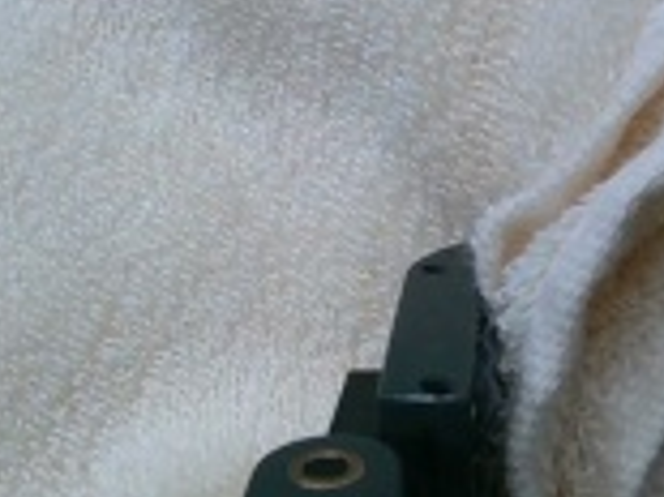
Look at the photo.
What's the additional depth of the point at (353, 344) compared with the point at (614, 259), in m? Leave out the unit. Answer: 0.032
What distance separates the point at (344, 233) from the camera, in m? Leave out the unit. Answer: 0.116
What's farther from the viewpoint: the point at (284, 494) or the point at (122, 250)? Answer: point at (122, 250)
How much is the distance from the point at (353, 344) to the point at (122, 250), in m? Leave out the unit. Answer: 0.035
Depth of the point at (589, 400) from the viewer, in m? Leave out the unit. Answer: 0.082
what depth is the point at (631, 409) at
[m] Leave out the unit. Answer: 0.080
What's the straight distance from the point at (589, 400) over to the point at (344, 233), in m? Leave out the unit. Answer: 0.043
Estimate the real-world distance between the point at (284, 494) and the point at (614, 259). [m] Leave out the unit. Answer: 0.035
